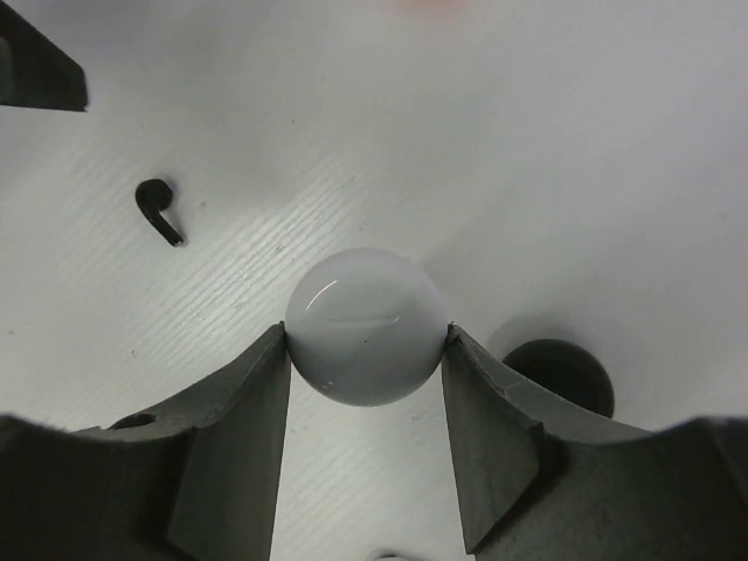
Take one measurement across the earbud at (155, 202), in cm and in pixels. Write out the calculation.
Real size ≈ 2.7 cm
Opposite edges: (150, 180), (164, 237)
Size in pixels = √((164 - 150)² + (237 - 180)²) = 59 px
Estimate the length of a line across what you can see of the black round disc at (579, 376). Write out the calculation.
Real size ≈ 3.9 cm
Opposite edges: (522, 345), (612, 395)
Size in pixels = √((612 - 522)² + (395 - 345)²) = 103 px
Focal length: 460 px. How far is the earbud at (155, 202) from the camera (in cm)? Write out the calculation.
Distance = focal length · real size / size in pixels = 460 · 2.7 / 59 = 21.1 cm
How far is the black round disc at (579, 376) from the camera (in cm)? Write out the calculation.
Distance = focal length · real size / size in pixels = 460 · 3.9 / 103 = 17.4 cm
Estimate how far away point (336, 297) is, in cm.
12.7
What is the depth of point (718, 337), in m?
0.19
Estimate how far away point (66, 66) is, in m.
0.14
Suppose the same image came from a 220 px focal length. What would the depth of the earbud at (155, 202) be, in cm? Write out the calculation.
Distance = focal length · real size / size in pixels = 220 · 2.7 / 59 = 10.1 cm
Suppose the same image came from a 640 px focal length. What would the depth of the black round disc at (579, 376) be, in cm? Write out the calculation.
Distance = focal length · real size / size in pixels = 640 · 3.9 / 103 = 24.2 cm
